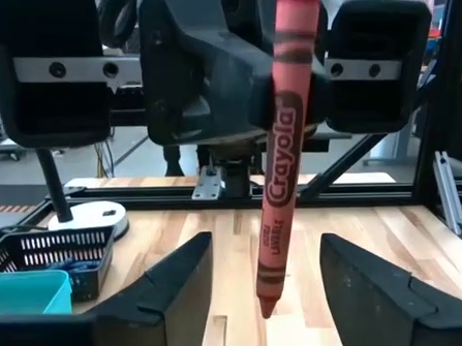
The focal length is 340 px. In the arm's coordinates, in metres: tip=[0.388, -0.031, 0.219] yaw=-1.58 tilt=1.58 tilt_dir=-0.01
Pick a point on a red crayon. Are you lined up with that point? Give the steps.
Red crayon: pixel (278, 155)
Where the gripper would land if lowered straight down: (268, 247)
Offset right in the image ≈ -0.001 m
Offset up in the image ≈ -0.020 m (as if seen from straight overhead; perspective puts the point's pixel above the landing spot)
Image right, in the arm's axes = (cos(yaw), sin(yaw)) = (cos(-1.58), sin(-1.58)) = (-0.009, -1.000)
Image up, in the arm's axes = (-sin(yaw), cos(yaw)) = (1.000, -0.009)
Move = offset right * image right + offset up * image up = -0.001 * (-0.009, -1.000) + (-0.020) * (1.000, -0.009) = (-0.020, 0.001) m
Target = tip + move = (0.388, -0.031) + (-0.020, 0.001) = (0.368, -0.030) m
Distance to move = sqrt((-0.020)^2 + 0.001^2) = 0.02002 m
Lined up (within 0.02 m)? 0.02002 >= 0.02, so no
